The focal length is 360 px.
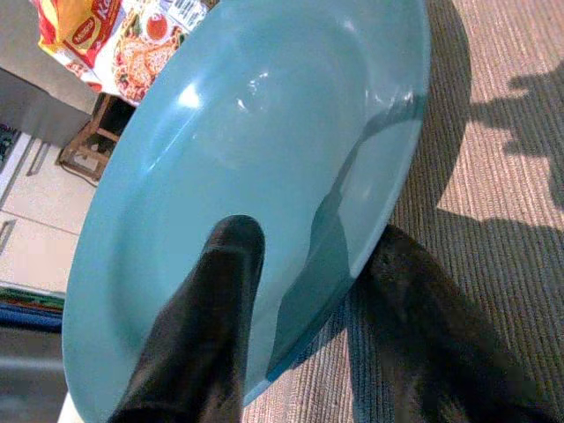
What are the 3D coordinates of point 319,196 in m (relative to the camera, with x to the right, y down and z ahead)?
(0.013, -0.004, 0.126)

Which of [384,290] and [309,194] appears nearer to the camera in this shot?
[384,290]

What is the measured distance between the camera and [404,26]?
10.3 centimetres

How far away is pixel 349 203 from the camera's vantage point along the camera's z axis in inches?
3.87

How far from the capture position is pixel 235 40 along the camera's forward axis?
0.208 meters

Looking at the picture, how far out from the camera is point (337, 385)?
95 mm

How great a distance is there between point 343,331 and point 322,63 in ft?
0.351

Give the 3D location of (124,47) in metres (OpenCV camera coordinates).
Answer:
(-0.100, -0.102, 0.225)

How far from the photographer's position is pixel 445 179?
105mm

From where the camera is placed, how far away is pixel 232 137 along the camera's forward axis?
192 mm

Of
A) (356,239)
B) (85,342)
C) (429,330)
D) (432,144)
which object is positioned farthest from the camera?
(85,342)

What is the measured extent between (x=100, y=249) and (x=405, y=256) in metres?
0.203

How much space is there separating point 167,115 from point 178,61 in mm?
36

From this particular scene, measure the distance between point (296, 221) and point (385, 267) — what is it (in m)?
0.057

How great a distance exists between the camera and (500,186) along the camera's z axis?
0.094m

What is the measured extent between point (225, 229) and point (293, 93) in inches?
3.78

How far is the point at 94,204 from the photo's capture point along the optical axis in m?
0.235

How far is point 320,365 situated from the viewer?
102 mm

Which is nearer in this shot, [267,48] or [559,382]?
[559,382]

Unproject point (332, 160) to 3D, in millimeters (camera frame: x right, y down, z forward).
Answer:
(18, -17, 127)

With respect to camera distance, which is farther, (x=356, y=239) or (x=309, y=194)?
(x=309, y=194)

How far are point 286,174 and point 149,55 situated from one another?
144 mm

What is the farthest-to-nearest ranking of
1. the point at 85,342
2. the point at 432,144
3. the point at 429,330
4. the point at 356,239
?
the point at 85,342, the point at 432,144, the point at 356,239, the point at 429,330
